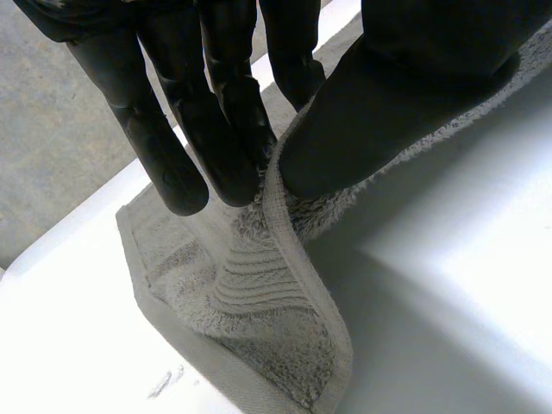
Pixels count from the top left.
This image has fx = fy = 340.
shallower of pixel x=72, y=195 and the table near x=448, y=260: table near x=448, y=260
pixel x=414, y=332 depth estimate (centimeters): 14.8
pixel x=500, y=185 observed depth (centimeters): 17.8
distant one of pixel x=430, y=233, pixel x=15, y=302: pixel x=15, y=302
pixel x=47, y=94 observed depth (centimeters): 58.4
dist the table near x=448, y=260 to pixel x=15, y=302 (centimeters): 53.3
